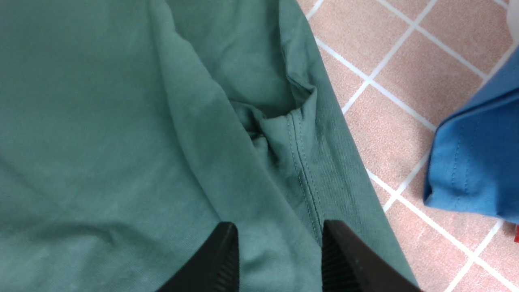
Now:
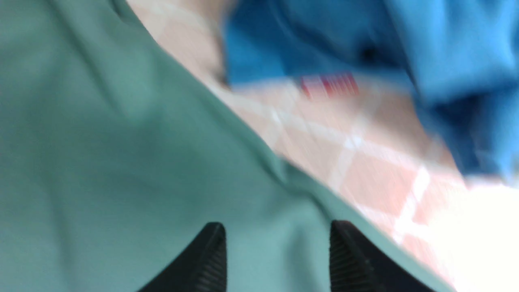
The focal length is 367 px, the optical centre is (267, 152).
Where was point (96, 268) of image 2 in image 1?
out of view
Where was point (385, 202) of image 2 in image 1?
out of view
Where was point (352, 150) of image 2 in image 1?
out of view
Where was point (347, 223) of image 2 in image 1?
on the gripper
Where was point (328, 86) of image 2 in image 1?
out of view
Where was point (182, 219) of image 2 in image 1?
out of view
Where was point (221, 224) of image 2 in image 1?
on the gripper
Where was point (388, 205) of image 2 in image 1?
out of view
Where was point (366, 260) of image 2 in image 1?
on the gripper
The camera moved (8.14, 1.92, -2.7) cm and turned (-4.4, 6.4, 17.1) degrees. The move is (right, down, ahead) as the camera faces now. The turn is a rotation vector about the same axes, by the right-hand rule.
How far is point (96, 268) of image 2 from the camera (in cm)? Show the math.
Match in image 1: out of view, so can't triangulate
Estimated depth ≈ 20.7 cm
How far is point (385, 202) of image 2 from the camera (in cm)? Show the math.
Match in image 1: out of view, so can't triangulate
Estimated depth ≈ 21.6 cm
